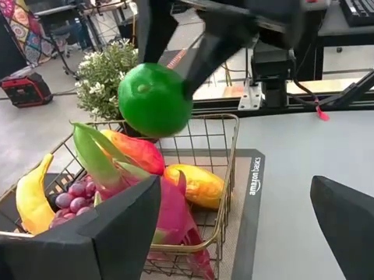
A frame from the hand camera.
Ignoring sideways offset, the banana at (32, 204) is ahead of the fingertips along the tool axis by 16.3 cm.
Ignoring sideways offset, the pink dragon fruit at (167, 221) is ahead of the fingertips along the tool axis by 12.8 cm.
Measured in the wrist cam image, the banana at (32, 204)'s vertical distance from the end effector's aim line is 12.0 cm down.
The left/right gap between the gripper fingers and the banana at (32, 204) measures 23.3 cm to the left.
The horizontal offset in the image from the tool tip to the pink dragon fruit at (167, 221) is 6.1 cm to the left.
